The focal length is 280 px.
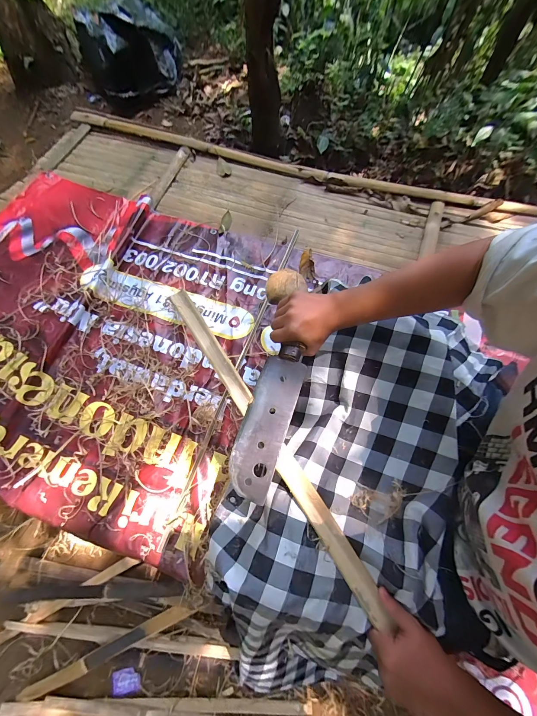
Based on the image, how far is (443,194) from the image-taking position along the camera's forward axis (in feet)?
2.877

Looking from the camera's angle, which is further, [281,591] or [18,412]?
[18,412]

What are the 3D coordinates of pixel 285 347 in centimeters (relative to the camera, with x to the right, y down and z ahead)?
(2.8, -1.2, 44.7)

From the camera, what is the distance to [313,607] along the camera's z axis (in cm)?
34.7

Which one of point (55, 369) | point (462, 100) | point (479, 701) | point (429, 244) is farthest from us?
point (462, 100)

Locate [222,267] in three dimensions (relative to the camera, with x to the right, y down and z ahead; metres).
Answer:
(-0.130, -0.253, 0.830)

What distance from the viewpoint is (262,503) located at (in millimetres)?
369

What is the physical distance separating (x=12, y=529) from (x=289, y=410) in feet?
3.832

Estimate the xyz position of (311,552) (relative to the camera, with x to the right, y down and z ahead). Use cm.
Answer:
(6.0, 27.1, 36.4)

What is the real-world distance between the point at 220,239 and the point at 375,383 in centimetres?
65.7

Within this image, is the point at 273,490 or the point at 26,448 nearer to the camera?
the point at 273,490

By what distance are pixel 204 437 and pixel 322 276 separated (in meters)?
0.525

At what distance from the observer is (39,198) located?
97.3 cm

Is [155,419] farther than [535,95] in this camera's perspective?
No

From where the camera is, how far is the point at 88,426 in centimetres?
65.5

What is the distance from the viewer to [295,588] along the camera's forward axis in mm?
347

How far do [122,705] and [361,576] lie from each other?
96.2cm

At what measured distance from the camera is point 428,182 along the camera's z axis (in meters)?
1.563

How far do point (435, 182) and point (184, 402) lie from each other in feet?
5.744

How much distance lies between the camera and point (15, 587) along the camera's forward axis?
0.856 meters

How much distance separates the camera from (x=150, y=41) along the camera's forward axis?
192.7 cm

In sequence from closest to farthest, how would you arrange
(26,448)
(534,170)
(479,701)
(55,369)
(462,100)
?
(479,701) → (26,448) → (55,369) → (534,170) → (462,100)

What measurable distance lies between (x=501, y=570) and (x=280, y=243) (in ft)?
2.767
